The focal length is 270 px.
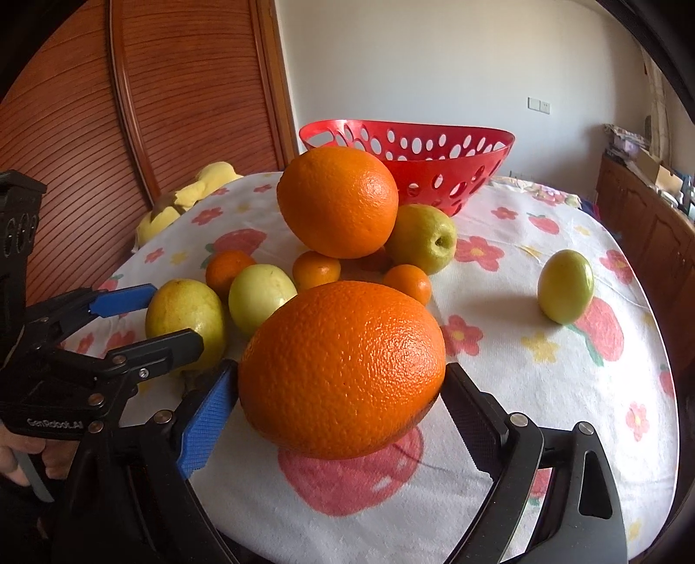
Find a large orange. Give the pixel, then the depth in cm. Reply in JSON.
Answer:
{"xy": [343, 368], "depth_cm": 7.9}

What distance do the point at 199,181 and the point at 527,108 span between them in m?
2.01

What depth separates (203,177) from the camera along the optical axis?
62.9 cm

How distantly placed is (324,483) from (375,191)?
0.17 meters

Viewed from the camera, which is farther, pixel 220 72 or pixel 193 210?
pixel 220 72

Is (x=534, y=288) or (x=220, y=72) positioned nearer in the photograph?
(x=534, y=288)

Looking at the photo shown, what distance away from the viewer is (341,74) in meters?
1.58

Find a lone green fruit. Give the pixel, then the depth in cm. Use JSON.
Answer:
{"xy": [564, 286], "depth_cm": 13.8}

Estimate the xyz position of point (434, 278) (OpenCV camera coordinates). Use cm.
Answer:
(7.8, -0.7, 21.4)

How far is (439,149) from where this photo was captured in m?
0.34

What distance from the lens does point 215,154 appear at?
0.86 m

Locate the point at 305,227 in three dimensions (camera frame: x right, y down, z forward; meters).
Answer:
(-0.022, -0.038, 0.164)

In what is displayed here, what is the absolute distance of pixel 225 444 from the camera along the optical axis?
0.13 meters

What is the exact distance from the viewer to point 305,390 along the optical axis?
0.08m

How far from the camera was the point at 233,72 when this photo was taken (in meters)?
0.77

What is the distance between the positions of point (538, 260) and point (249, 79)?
125.1 cm

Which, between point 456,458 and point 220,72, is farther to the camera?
point 220,72

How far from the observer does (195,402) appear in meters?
0.07

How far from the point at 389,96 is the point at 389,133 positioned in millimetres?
1727
